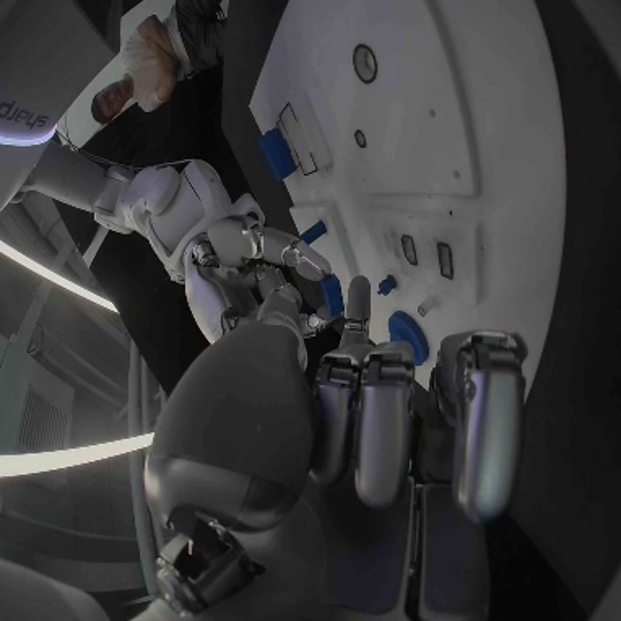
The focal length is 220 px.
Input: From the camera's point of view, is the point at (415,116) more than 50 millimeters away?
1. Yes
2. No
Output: 1.
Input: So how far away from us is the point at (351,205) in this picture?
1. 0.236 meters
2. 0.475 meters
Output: 1.
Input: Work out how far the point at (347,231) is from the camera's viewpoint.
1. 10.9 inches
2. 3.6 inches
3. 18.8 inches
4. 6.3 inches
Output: 1.
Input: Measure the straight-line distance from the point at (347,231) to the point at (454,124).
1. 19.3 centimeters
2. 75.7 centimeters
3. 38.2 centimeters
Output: 1.
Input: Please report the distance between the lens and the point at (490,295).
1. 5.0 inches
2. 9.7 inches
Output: 1.
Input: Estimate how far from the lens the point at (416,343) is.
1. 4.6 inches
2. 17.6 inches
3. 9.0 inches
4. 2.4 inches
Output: 3.
